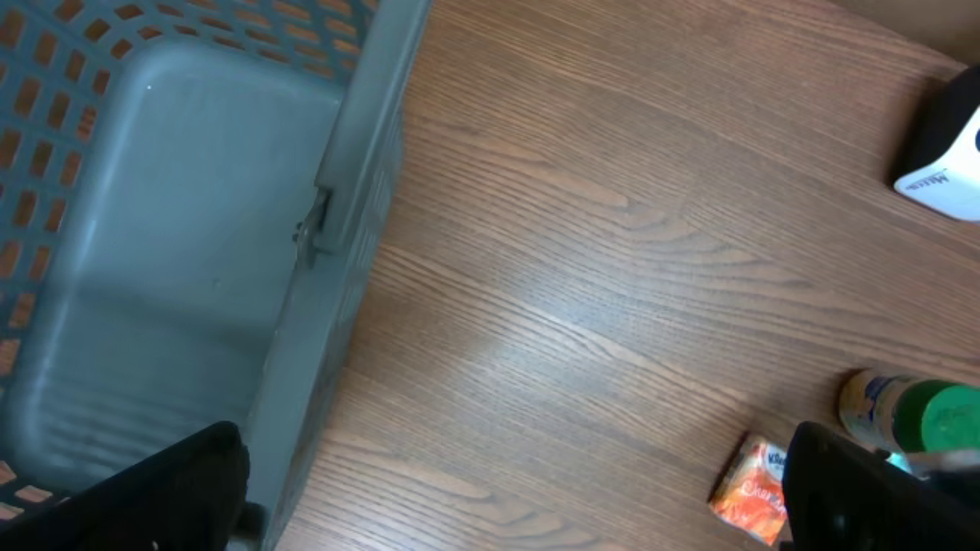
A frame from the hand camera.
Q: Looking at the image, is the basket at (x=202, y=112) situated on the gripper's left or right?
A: Left, I think.
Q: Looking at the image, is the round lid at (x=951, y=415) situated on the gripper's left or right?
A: Right, I think.
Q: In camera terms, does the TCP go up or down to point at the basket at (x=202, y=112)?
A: Up, in the camera frame.
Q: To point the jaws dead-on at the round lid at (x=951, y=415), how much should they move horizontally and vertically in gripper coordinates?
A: Go 338 mm to the right and 179 mm down.
